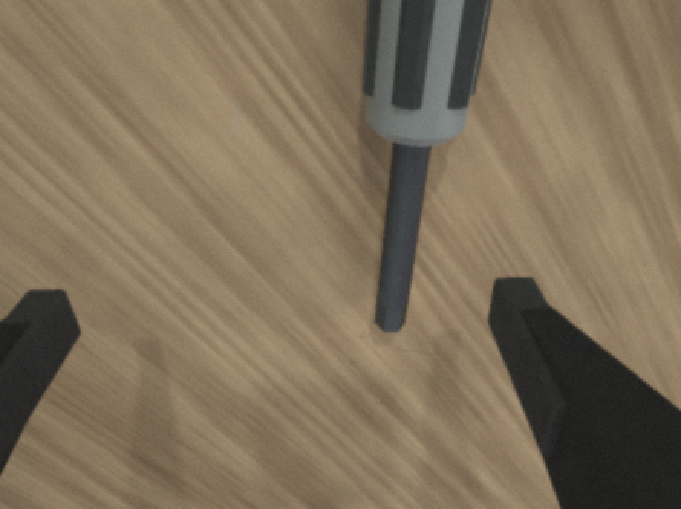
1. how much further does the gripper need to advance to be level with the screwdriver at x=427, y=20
1.6cm
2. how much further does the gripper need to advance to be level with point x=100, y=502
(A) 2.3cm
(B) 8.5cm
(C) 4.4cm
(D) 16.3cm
C
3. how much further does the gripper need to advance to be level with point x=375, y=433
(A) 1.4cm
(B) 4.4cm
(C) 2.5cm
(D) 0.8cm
B
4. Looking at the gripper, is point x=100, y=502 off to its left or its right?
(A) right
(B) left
B
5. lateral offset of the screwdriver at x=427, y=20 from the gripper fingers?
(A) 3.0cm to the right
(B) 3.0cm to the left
A
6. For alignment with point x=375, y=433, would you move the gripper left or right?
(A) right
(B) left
A
